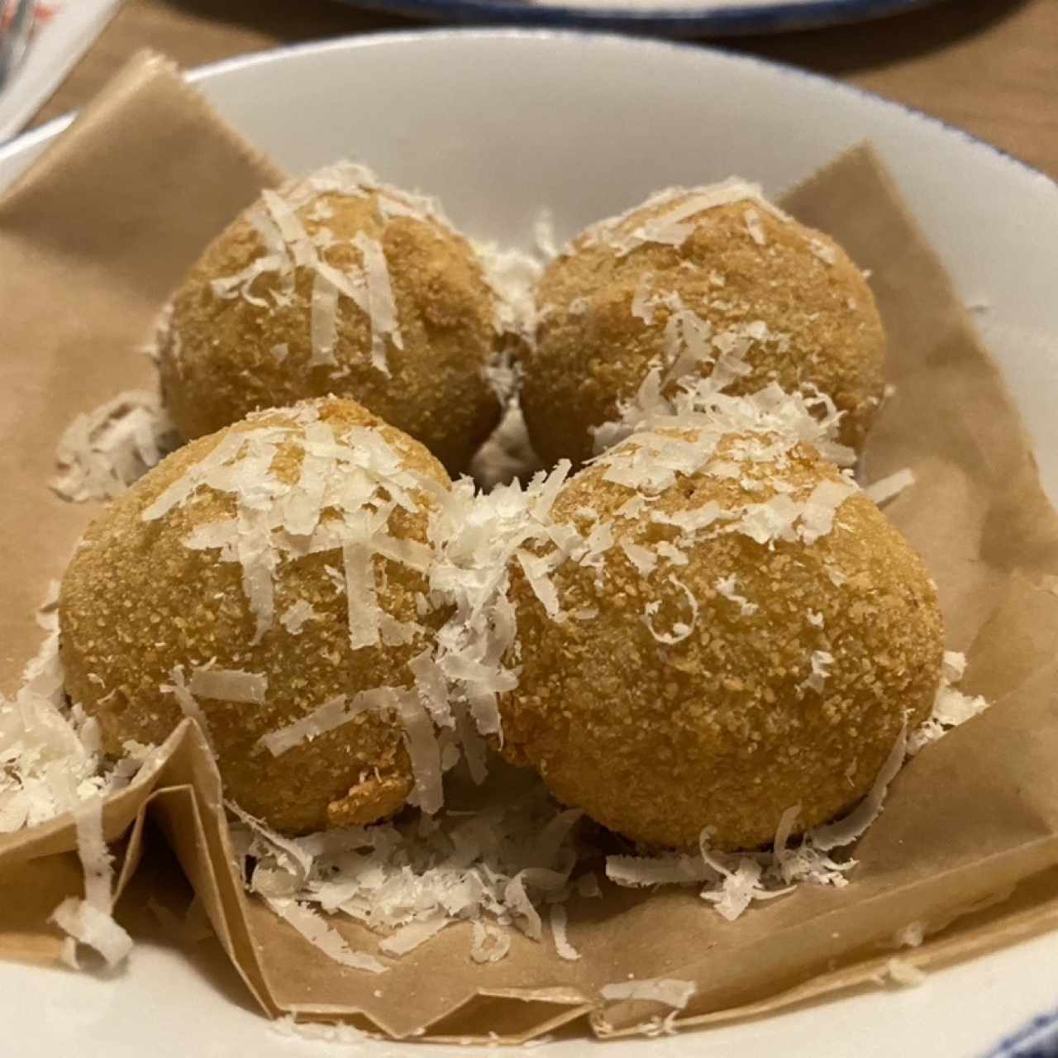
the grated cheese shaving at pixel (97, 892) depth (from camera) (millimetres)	227
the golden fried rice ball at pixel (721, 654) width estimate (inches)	2
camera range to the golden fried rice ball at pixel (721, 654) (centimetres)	23
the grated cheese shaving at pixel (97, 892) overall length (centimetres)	2
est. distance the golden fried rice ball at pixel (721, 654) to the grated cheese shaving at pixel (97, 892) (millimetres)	80
